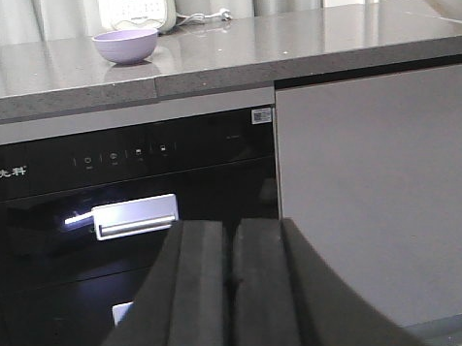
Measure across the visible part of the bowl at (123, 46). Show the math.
True size ≈ 11.6 cm
Endpoints: (97, 49), (155, 44)
Size in pixels = √((155 − 97)² + (49 − 44)²) = 58 px
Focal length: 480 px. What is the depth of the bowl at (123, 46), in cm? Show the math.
Depth = focal length × true size ÷ size in pixels = 480 × 11.6 ÷ 58 = 96.0 cm
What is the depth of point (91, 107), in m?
0.878
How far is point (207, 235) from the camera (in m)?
0.102
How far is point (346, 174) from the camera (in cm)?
103.3
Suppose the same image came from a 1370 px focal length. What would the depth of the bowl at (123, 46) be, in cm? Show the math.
Depth = focal length × true size ÷ size in pixels = 1370 × 11.6 ÷ 58 = 274.0 cm
